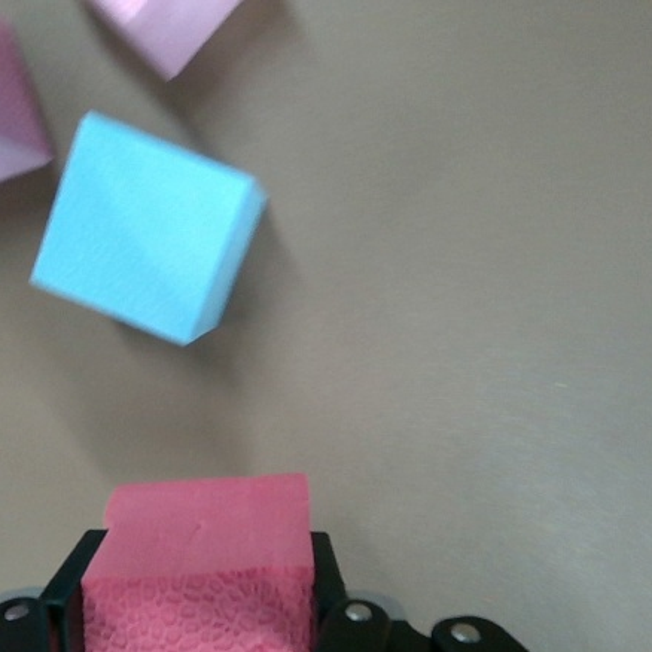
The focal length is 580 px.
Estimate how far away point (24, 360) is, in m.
0.270
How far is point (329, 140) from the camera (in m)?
0.236
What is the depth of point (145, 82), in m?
0.242
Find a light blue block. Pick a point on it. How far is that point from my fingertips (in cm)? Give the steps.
Where the fingertips would meet: pixel (205, 581), depth: about 16.4 cm
Light blue block: pixel (152, 222), depth: about 18.9 cm
Ahead = object depth - fingertip depth = 18.9 - 16.4 = 2.5 cm
Right of the fingertips: about -1.9 cm
Down from the fingertips: about -10.8 cm
Straight-line distance = sqrt(ahead^2 + right^2 + down^2) = sqrt(2.5^2 + (-1.9)^2 + (-10.8)^2) = 11.2 cm
